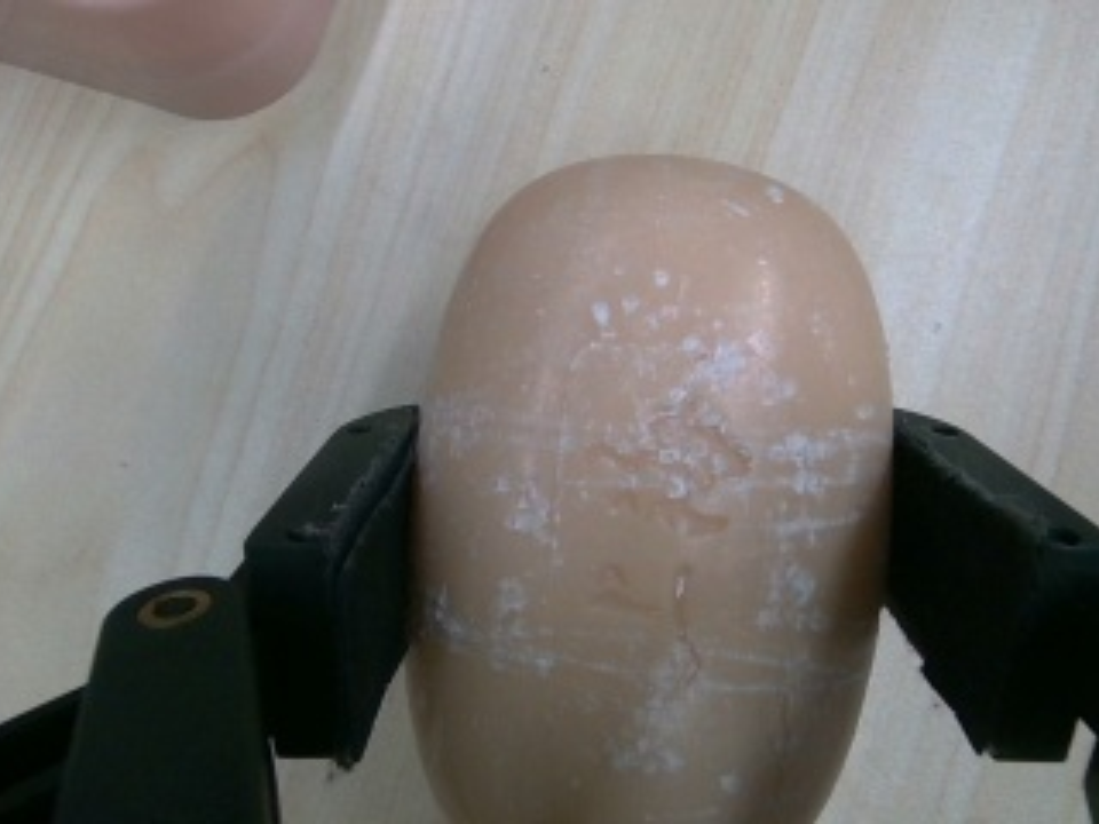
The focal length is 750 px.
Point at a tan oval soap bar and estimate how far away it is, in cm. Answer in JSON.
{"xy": [654, 506], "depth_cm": 7.4}
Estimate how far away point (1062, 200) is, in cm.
13.7
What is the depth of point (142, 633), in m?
0.06
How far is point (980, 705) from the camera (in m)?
0.07
